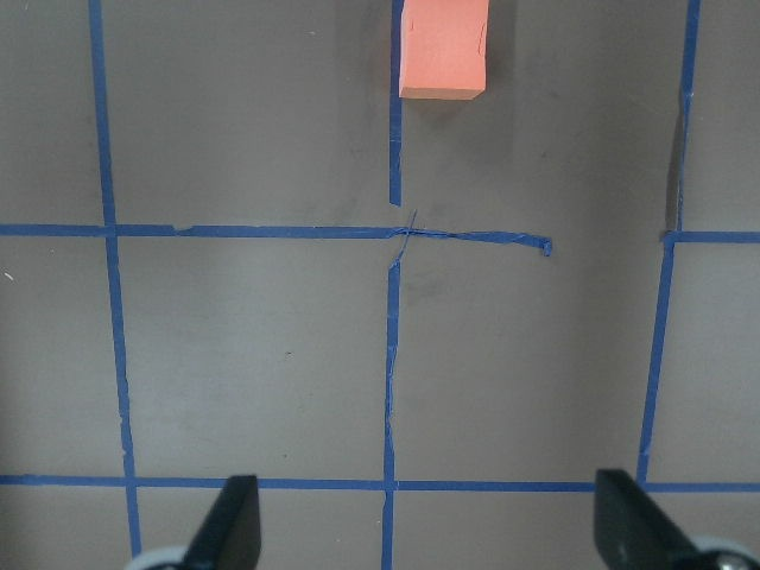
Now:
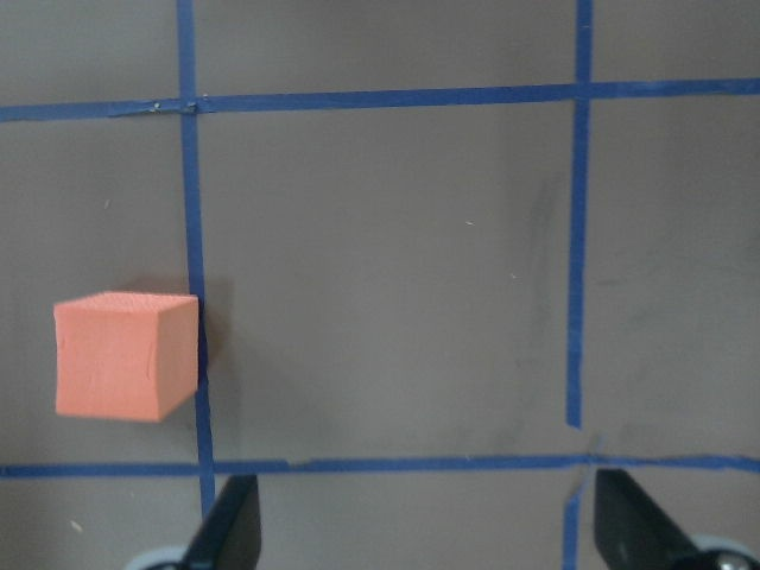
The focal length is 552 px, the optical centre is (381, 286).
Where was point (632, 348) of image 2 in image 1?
[440, 142]
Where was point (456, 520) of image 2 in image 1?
[305, 278]
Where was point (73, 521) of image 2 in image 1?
[6, 273]
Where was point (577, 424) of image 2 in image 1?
[398, 203]
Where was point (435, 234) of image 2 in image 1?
[286, 42]
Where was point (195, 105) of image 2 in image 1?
out of view
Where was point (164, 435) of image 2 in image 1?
[76, 202]
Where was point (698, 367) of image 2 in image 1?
[491, 159]
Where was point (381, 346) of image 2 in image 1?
[245, 133]
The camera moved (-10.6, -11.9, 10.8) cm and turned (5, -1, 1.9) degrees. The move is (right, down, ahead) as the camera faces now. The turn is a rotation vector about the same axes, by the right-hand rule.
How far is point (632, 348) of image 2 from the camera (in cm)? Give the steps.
In image 1: (440, 142)
Lens distortion: small
Without the rotation = (440, 142) rotated by (-5, 1, -1.9) degrees = (445, 190)
Parallax in x = 445 − 632 = -187 px
Pixels from centre = 445 − 381 = 64 px
Depth = (focal length × move right − pixels from centre × move ahead) ÷ parallax = (552 × (-10.6) − 64 × 10.8) ÷ (-187) = (-5851.2 − 691.2) ÷ (-187) = -6542.4 ÷ (-187) = 35.0 cm
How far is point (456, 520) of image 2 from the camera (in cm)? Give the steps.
In image 1: (305, 278)
Lens distortion: small
Without the rotation = (305, 278) rotated by (-5, 1, -1.9) degrees = (315, 329)
Parallax in y = 329 − 520 = -191 px
Pixels from centre = 329 − 286 = 43 px
Depth = (focal length × move down − pixels from centre × move ahead) ÷ parallax = (552 × (-11.9) − 43 × 10.8) ÷ (-191) = (-6568.8 − 464.4) ÷ (-191) = -7033.2 ÷ (-191) = 36.8 cm
